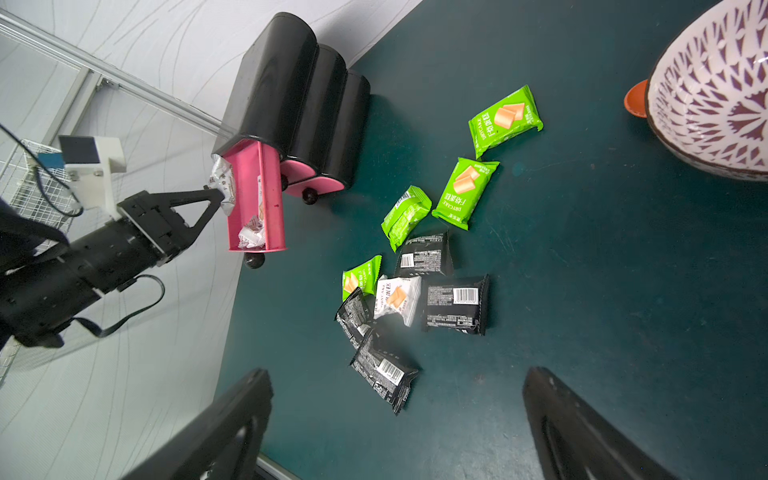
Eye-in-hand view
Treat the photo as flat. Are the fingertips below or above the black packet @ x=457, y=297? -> below
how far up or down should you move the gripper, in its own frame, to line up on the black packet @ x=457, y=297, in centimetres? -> down: 9.2 centimetres
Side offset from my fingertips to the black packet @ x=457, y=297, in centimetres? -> right: 6.7 centimetres
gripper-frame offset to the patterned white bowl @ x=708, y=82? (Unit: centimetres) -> right: 21.3 centimetres, up: 9.3 centimetres, forward: 14.4 centimetres
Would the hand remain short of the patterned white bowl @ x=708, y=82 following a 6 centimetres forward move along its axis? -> yep
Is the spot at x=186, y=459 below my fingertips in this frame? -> yep
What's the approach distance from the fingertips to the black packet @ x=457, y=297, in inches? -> 6.4 inches
